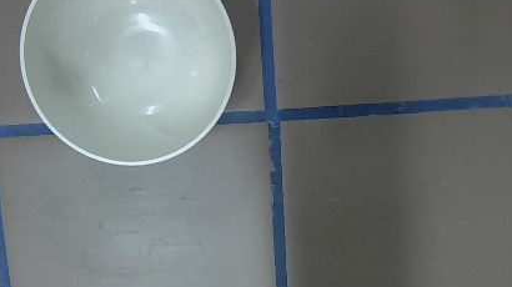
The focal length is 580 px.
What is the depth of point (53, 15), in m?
0.42
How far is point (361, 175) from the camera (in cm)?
48.3
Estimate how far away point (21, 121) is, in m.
0.48
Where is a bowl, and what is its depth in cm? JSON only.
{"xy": [129, 43], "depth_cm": 46.4}
